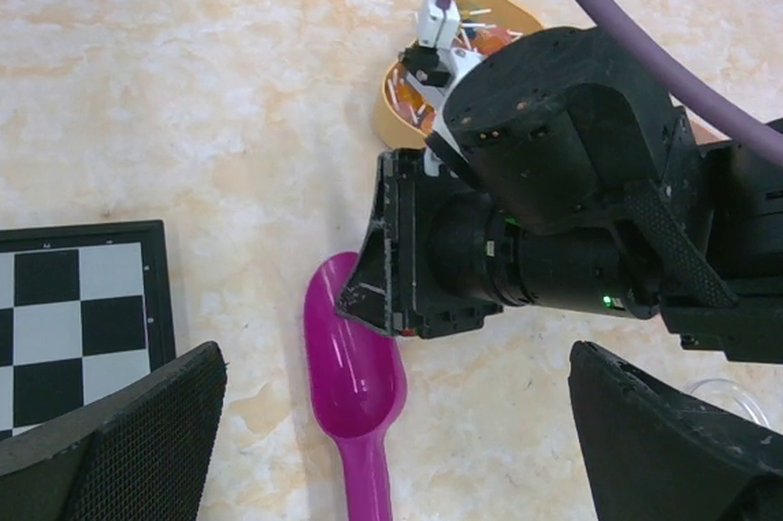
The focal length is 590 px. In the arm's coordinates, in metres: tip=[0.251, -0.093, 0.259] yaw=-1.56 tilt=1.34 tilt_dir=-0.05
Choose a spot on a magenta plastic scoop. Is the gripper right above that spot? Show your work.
Magenta plastic scoop: at (352, 356)
Spot straight below the gripper: (298, 484)
Offset right in the picture ~ 0.024 m
Offset up in the picture ~ 0.073 m
Picture right, in the arm's axes = (cos(yaw), sin(yaw)) = (cos(-1.56), sin(-1.56)) = (0.011, -1.000)
Picture up, in the arm's axes = (-sin(yaw), cos(yaw)) = (1.000, 0.011)
Move = offset right * picture right + offset up * picture up = 0.024 * (0.011, -1.000) + 0.073 * (1.000, 0.011) = (0.073, -0.023) m
Target = tip + move = (0.251, -0.093) + (0.073, -0.023) = (0.324, -0.116) m
Length of the move = sqrt(0.073**2 + (-0.023)**2) = 0.077 m
Lined up (within 0.02 m)? 0.077 >= 0.02, so no
